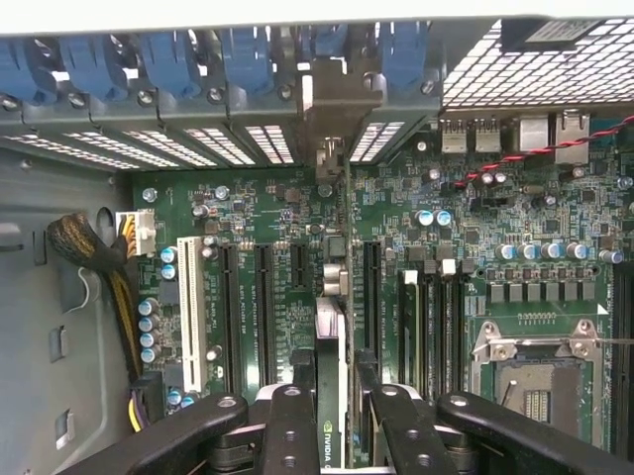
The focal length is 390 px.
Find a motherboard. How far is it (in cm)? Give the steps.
Location: (476, 287)
Endpoints: (140, 312), (614, 282)
Span in pixels = √((614 - 140)² + (312 - 282)²) = 475 px
True span ≈ 27.2 cm
Distance = focal length · true span / span in pixels = 390 · 27.2 / 475 = 22.3 cm
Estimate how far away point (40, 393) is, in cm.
15.7
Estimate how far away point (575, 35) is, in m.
0.09
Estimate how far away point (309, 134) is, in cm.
14.0
